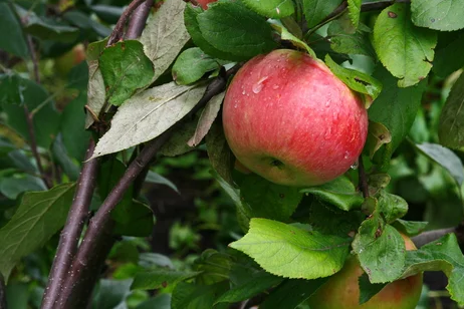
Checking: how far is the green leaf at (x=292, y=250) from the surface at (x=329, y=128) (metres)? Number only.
0.068

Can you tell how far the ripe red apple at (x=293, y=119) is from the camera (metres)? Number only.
0.588

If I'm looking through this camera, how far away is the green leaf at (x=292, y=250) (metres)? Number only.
0.588

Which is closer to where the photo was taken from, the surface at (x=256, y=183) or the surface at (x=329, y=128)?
surface at (x=329, y=128)

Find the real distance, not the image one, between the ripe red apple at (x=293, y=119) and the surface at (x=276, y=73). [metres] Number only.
0.028

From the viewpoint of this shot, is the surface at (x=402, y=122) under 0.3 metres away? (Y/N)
N

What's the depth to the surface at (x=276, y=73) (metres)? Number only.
0.596

